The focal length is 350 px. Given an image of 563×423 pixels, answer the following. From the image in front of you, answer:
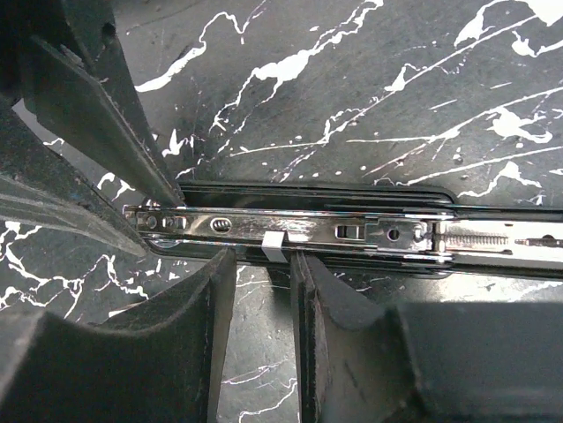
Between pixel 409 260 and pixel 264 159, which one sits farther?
pixel 264 159

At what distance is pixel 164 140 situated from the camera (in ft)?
0.621

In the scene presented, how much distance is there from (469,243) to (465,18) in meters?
0.092

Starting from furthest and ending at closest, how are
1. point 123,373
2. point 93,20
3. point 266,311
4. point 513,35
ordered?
point 266,311
point 513,35
point 93,20
point 123,373

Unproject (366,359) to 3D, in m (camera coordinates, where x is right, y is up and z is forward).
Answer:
(0.012, -0.021, 0.049)

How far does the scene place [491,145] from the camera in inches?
5.44

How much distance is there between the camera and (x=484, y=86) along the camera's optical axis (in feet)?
0.455

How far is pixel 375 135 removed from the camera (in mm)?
153

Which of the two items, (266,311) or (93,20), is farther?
(266,311)

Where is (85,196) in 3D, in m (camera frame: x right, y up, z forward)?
(-0.067, 0.005, 0.118)

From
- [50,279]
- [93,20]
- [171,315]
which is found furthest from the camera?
[50,279]

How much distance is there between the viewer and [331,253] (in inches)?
5.64

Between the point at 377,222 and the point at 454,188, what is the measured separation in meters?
0.039

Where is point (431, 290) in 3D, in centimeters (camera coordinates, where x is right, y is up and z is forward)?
(6.4, -3.4, 14.6)

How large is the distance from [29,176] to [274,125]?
10.3 cm

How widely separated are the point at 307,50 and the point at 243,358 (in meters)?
0.154

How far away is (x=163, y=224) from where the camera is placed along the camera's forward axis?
16.0cm

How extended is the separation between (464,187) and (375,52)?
7.0 centimetres

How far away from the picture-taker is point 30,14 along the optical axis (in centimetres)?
10.1

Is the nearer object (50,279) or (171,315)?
(171,315)

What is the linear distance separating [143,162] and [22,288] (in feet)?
0.527

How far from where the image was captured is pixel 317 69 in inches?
6.34

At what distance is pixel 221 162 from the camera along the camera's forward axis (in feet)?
0.584
